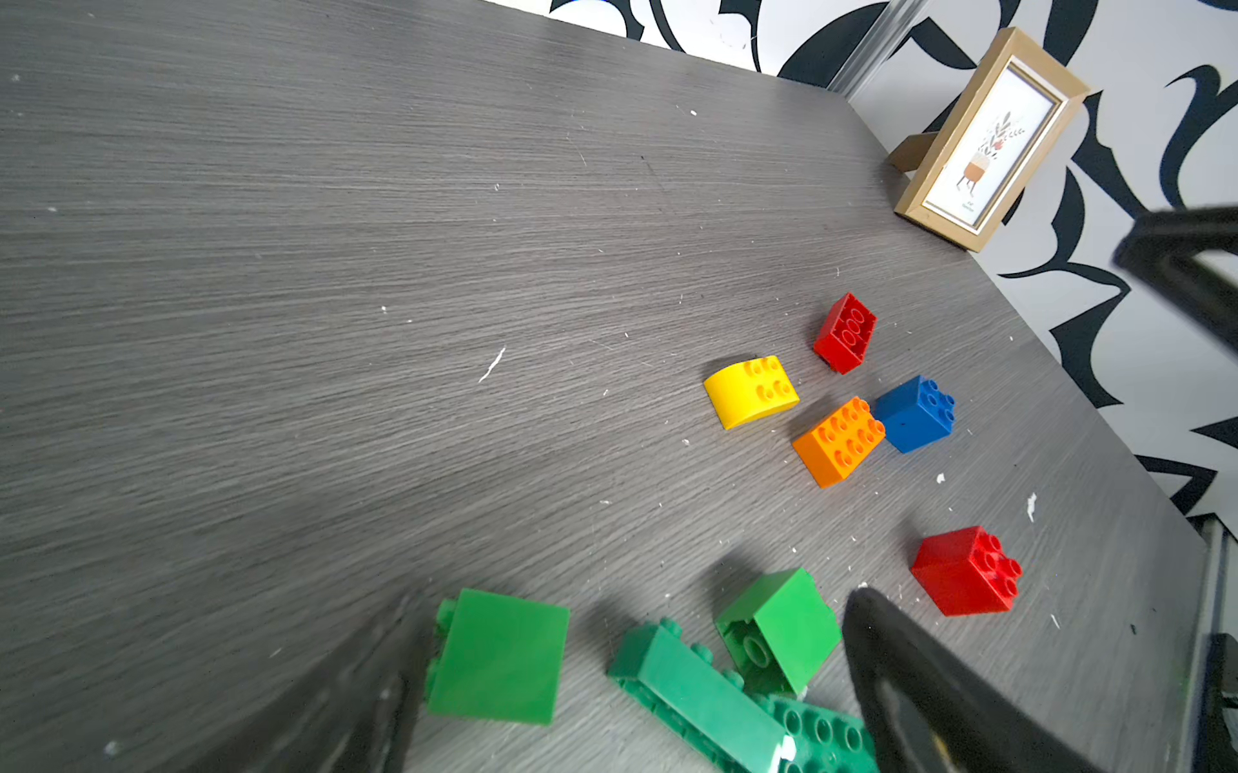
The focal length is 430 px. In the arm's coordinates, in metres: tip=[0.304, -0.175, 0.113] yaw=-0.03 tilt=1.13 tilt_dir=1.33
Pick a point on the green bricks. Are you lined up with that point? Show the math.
Green bricks: at (498, 655)
Going straight down, the gripper lands at: (549, 644)
Gap right in the image ≈ -0.016 m
Gap up in the image ≈ -0.002 m
Image right, in the arm's axes = (cos(yaw), sin(yaw)) = (cos(-0.03), sin(-0.03)) = (1.000, -0.030)
Image up, in the arm's axes = (-sin(yaw), cos(yaw)) = (0.030, 1.000)
Move = gap right · image right + gap up · image up = -0.016 · (1.000, -0.030) + (-0.002) · (0.030, 1.000) = (-0.016, -0.002) m
Goal = tip + move = (0.304, -0.175) + (-0.016, -0.002) = (0.288, -0.177) m
Length of the move = √((-0.016)² + (-0.002)²) = 0.016 m
Lined up (within 0.02 m)? 0.016 < 0.02, so yes
